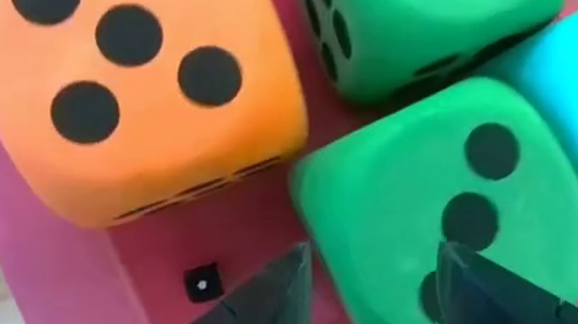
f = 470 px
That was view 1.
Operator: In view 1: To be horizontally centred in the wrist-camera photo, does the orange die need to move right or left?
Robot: Right
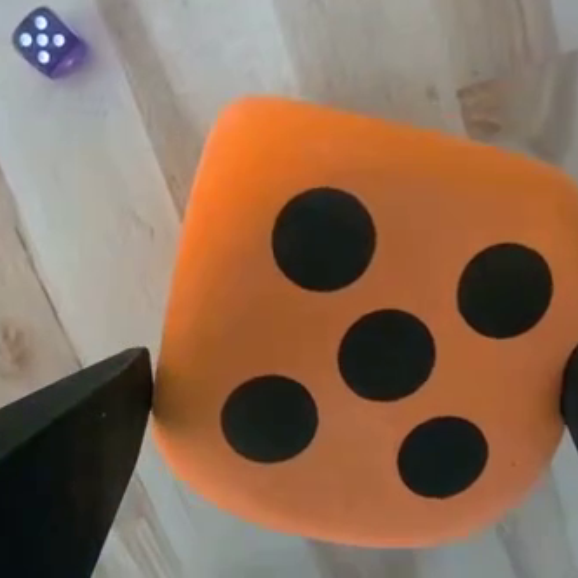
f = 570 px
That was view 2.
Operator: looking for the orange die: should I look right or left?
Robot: Right
